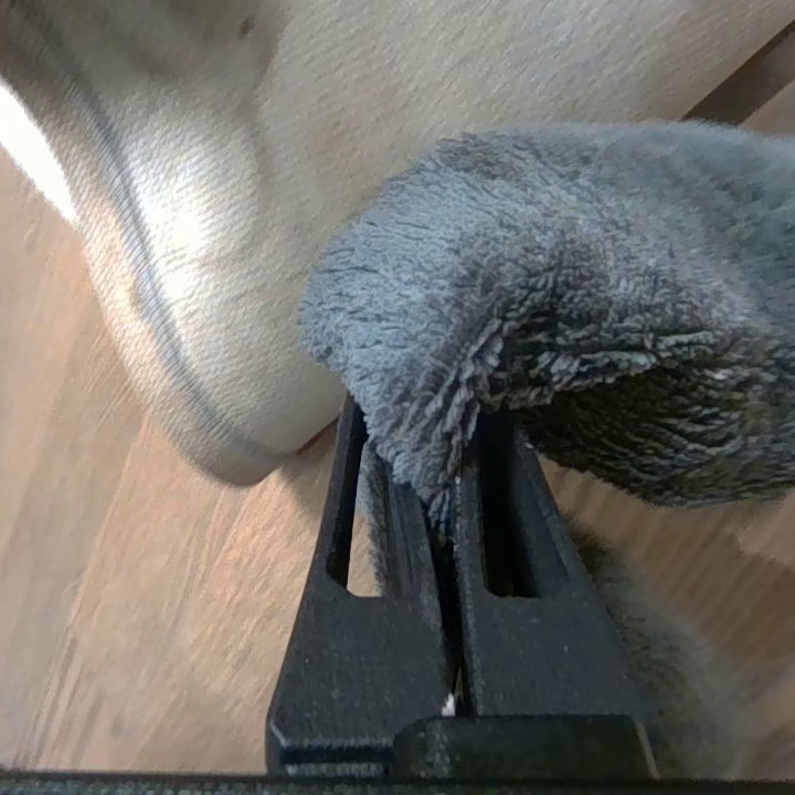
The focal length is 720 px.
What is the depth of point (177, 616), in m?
0.50
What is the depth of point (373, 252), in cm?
11.5
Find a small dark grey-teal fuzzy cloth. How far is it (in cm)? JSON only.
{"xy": [645, 283], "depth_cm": 11.1}
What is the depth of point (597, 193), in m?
0.12
